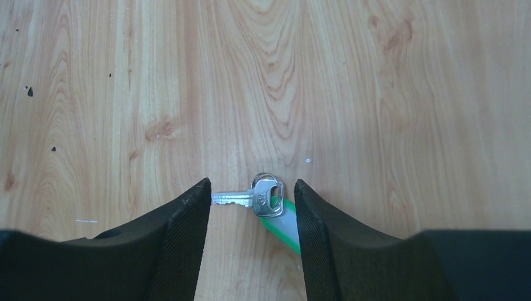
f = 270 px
**which way do i move the gripper sideways to line up with the green tag located at x=285, y=227?**
Right.

**Which 3D move takes the green tag located at x=285, y=227 to the green key located at x=263, y=197, stated as camera left/right, up/down and forward/back distances?**
Left by 0.013 meters, up by 0.017 meters and forward by 0.007 meters.

